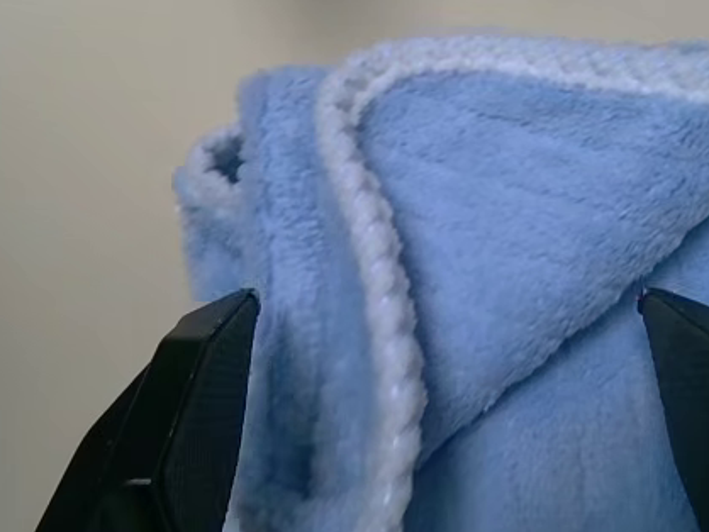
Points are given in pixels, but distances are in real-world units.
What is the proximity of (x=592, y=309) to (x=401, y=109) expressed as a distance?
5.8cm

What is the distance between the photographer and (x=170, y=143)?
0.710 ft

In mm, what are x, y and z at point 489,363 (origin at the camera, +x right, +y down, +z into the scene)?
(26, 19, 128)

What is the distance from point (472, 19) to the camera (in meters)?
0.21

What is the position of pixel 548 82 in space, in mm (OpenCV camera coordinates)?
(41, -38, 137)

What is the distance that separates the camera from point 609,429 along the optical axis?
0.423ft

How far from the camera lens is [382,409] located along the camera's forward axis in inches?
4.58

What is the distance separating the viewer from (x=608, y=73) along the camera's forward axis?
132 millimetres

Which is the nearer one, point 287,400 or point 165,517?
point 165,517

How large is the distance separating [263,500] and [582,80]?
0.348 ft

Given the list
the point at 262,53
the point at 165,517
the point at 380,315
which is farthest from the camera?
the point at 262,53

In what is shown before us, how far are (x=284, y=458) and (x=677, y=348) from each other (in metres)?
0.08

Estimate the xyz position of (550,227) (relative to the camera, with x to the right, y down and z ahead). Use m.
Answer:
(0.039, -0.008, 0.130)

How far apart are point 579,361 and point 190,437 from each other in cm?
8.0

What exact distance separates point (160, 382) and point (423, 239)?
0.06 metres

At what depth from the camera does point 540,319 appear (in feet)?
0.42

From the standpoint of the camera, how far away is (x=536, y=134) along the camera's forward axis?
0.14 metres

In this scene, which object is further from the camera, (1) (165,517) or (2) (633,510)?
(2) (633,510)

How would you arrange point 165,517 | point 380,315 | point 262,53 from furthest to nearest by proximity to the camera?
point 262,53
point 380,315
point 165,517

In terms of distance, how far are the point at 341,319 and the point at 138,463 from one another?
54mm

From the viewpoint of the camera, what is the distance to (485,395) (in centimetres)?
12.9

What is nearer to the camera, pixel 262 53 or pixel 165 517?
pixel 165 517

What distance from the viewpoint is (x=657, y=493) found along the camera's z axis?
123mm
